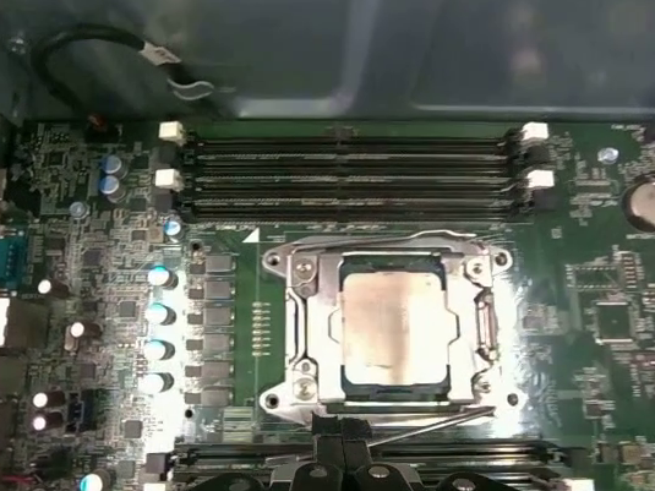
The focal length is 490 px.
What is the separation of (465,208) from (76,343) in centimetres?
16.8

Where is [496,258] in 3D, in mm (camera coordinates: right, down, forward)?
(71, 6, 206)

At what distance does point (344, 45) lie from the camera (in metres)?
0.17

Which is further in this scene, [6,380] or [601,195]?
[601,195]

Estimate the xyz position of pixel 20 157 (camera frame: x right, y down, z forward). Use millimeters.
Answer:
(-131, -38, 202)

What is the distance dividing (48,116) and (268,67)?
0.10 m

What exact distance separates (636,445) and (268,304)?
0.16 metres

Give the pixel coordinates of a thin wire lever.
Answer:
(435, 426)

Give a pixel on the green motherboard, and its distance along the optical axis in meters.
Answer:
[606, 321], 0.203 meters

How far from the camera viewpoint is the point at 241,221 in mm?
204

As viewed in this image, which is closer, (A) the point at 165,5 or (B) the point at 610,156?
(A) the point at 165,5

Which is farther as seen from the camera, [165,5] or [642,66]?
[642,66]

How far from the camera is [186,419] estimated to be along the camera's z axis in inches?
7.30

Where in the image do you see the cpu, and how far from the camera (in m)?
(392,327), 0.190 m

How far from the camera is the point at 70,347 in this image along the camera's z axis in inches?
7.33

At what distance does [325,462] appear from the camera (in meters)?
0.12

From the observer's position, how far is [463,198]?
0.21 m

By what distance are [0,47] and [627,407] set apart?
0.871 ft

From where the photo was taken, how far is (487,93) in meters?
0.20

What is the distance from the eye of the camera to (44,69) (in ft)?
0.54
